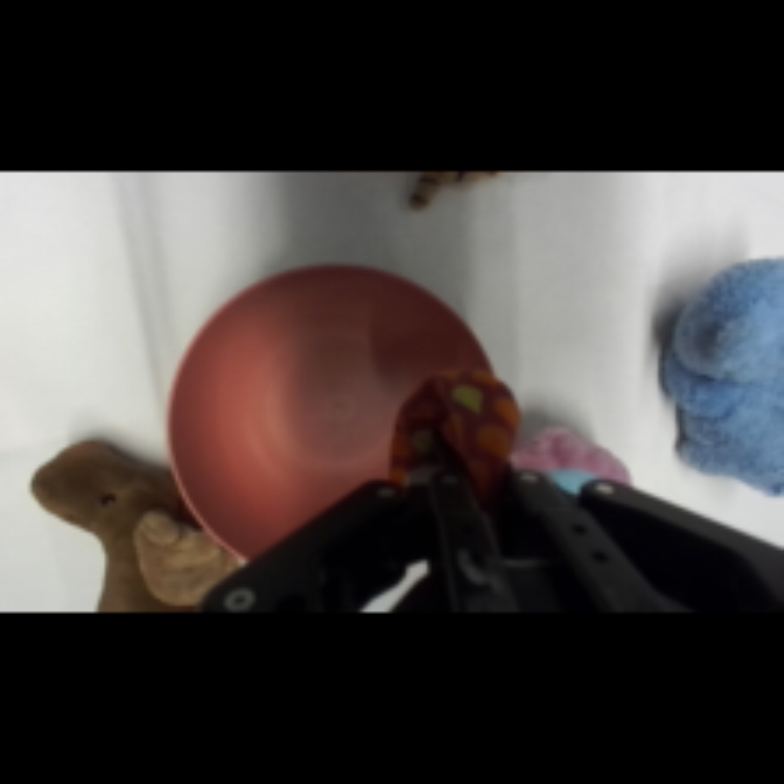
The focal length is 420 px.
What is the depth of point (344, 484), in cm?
28.2
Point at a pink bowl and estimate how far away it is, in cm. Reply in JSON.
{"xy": [288, 400], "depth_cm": 27.1}
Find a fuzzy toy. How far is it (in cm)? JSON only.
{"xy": [722, 369], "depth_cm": 23.4}
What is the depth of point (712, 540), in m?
0.092
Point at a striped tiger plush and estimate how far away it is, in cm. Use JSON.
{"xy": [425, 194], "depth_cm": 24.8}
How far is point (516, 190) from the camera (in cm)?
26.1
